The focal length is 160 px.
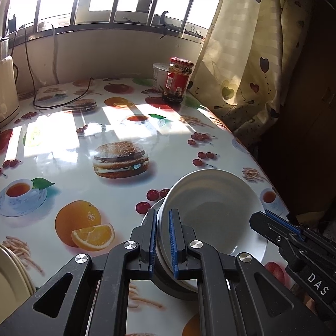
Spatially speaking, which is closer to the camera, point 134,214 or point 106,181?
point 134,214

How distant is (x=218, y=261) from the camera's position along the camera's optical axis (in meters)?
0.064

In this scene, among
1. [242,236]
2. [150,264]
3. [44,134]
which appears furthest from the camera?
[44,134]

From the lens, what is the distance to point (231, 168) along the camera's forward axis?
31.0 cm

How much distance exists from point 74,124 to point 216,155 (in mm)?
307

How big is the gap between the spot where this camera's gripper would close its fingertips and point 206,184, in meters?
0.055

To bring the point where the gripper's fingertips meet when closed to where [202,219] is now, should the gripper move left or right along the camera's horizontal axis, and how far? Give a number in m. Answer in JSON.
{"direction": "right", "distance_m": 0.041}

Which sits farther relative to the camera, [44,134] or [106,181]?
[44,134]

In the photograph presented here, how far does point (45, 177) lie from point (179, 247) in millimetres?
231

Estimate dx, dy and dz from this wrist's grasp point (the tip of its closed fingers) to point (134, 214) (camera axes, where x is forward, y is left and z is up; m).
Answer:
(0.070, 0.038, -0.022)

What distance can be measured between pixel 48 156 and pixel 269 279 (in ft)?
1.030

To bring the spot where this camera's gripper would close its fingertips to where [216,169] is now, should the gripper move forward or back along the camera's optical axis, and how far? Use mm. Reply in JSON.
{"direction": "forward", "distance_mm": 21}

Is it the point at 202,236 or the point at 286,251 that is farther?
the point at 202,236

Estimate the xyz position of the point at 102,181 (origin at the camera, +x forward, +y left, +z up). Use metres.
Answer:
(0.218, 0.096, -0.020)

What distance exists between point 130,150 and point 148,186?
0.079 meters

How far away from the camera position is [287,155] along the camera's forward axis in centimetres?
77.2

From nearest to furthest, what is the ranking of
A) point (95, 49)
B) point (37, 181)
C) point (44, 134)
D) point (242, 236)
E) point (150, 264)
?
point (150, 264)
point (242, 236)
point (37, 181)
point (44, 134)
point (95, 49)

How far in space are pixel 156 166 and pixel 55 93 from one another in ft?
1.357

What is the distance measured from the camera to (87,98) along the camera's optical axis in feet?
1.207

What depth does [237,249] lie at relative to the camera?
13.9cm

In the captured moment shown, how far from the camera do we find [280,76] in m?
0.378

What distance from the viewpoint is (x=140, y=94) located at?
44.0cm

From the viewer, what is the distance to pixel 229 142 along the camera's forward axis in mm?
371

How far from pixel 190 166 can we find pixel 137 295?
222 mm

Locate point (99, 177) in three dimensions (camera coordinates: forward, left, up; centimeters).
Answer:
(22.1, 10.2, -1.4)

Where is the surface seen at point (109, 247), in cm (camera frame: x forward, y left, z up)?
(16.2, 6.8, -9.4)

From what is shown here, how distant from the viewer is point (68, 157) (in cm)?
22.9
